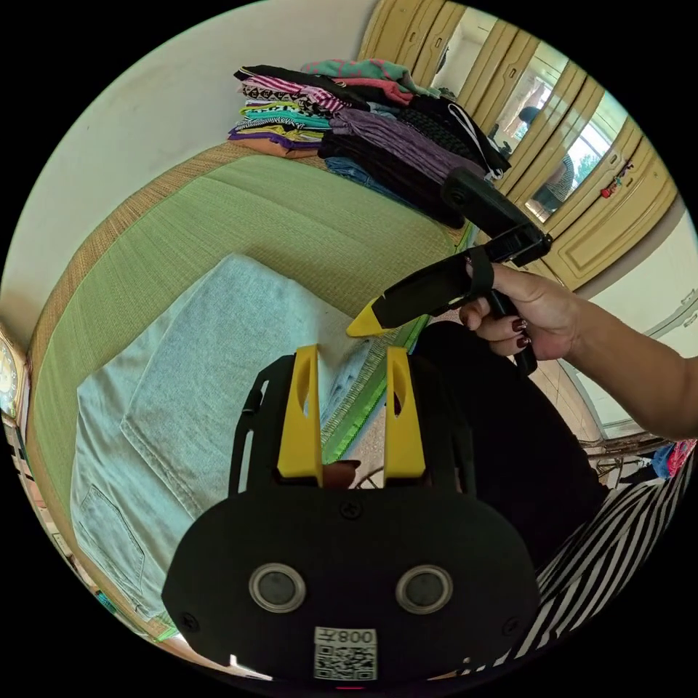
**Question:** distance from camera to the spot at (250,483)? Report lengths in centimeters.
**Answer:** 5.8 centimeters.

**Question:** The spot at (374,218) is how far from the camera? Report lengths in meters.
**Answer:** 0.374 meters.

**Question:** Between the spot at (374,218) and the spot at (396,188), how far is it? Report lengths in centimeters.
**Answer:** 13.0 centimeters.

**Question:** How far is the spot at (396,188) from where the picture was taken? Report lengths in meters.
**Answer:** 0.389 meters.

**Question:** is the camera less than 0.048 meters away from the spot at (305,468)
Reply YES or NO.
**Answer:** NO.

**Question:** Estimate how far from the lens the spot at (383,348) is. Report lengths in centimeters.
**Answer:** 26.1 centimeters.

